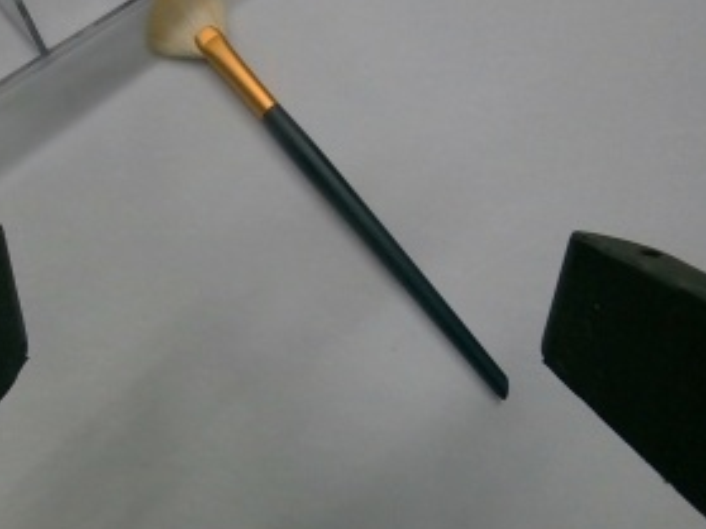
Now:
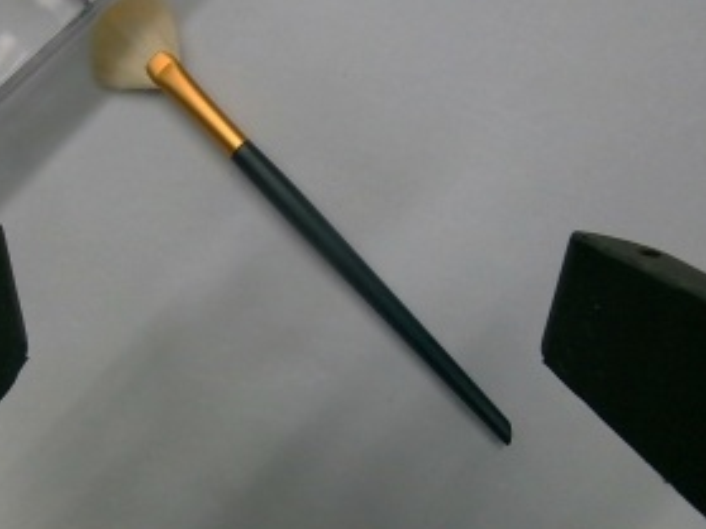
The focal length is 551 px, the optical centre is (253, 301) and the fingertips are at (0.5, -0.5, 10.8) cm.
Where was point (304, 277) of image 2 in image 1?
[319, 230]
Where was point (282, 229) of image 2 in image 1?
[301, 184]
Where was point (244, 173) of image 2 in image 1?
[270, 133]
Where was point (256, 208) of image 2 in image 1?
[279, 166]
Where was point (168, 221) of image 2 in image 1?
[198, 169]
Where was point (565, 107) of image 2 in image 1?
[560, 107]
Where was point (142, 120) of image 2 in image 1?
[185, 83]
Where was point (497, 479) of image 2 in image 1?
[495, 435]
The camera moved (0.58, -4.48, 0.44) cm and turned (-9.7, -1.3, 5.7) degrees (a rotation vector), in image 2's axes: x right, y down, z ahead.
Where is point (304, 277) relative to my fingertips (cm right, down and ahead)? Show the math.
Match in image 1: (319, 230)
Lens distortion: small
With the camera's turn undone = (319, 230) rotated by (9.7, 1.3, -5.7) degrees = (322, 125)
Parallax in y = 125 - 277 = -152 px
Pixels from centre = 125 - 301 = -176 px
Depth = (focal length * move down - pixels from centre * move ahead) / parallax = (551 * (-4.48) - (-176) * 0.44) / (-152) = (-2468.48 - (-77.44)) / (-152) = -2391.04 / (-152) = 15.7 cm
Right of the camera = (x - centre x) * depth / focal length = (304 - 253) * 15.7 / 551 = 1.5 cm
Down from the camera = (y - centre y) * depth / focal length = (277 - 301) * 15.7 / 551 = -0.7 cm
From the fingertips = (right, down, depth) - fingertips = (1.5, -0.7, 15.7) - (0.5, -0.5, 10.8) = (1.0, -0.2, 4.9) cm
Between the fingers? no
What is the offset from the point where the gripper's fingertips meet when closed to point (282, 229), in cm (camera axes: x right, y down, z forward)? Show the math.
Match in image 1: (301, 184)
Lens distortion: small
With the camera's turn undone = (301, 184) rotated by (9.7, 1.3, -5.7) degrees = (299, 76)
Parallax in y = 76 - 229 = -153 px
Pixels from centre = 76 - 301 = -225 px
Depth = (focal length * move down - pixels from centre * move ahead) / parallax = (551 * (-4.48) - (-225) * 0.44) / (-153) = (-2468.48 - (-99)) / (-153) = -2369.48 / (-153) = 15.5 cm
Right of the camera = (x - centre x) * depth / focal length = (282 - 253) * 15.5 / 551 = 0.8 cm
Down from the camera = (y - centre y) * depth / focal length = (229 - 301) * 15.5 / 551 = -2.0 cm
From the fingertips = (right, down, depth) - fingertips = (0.8, -2.0, 15.5) - (0.5, -0.5, 10.8) = (0.3, -1.5, 4.7) cm
Between the fingers? no
